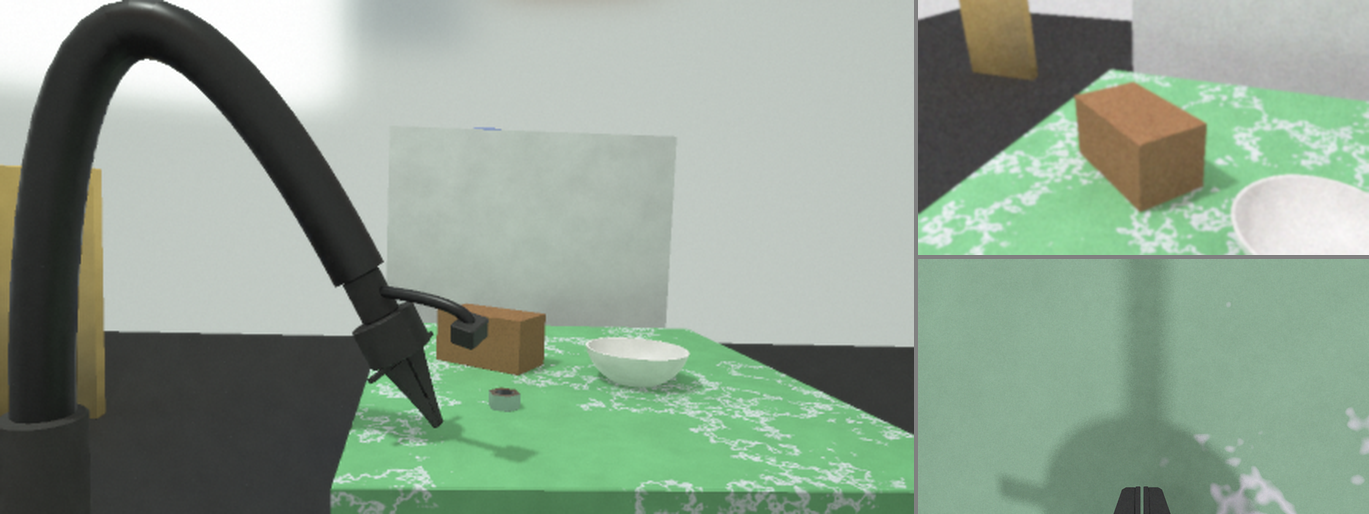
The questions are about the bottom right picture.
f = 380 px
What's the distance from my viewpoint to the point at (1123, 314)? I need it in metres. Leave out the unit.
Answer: 0.131
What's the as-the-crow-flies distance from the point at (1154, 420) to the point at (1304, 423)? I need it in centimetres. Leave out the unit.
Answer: 5.0
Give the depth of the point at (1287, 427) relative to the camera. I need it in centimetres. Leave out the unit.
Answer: 12.1
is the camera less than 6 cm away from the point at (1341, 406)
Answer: Nope.
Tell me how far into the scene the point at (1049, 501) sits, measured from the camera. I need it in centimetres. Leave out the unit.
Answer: 15.5
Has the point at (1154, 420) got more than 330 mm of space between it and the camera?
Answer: Nope.
